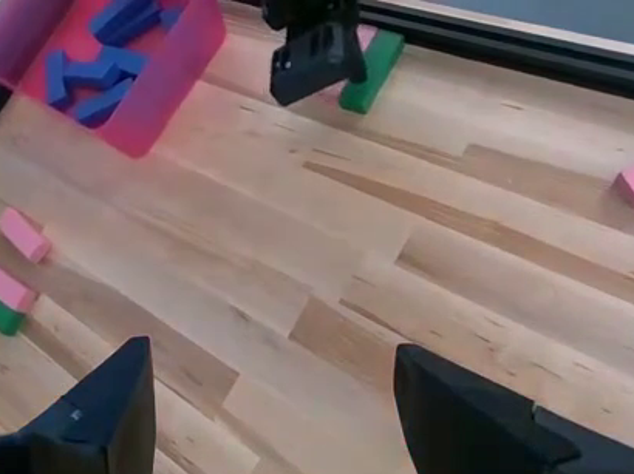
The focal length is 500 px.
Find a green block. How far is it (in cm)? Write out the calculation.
Pixel: (384, 48)
Endpoints: (350, 110), (393, 33)
Size in the image = sqrt((393 - 350)**2 + (110 - 33)**2) = 88 px
True size ~ 7.7 cm
Distance from the camera = focal length * true size / size in the image = 500 * 7.7 / 88 = 43.8 cm
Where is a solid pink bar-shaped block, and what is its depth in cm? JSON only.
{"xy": [20, 230], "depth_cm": 52.2}
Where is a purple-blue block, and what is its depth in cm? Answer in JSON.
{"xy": [95, 108], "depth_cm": 52.9}
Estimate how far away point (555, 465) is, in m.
0.058
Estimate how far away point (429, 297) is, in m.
0.370
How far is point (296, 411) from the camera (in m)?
0.379
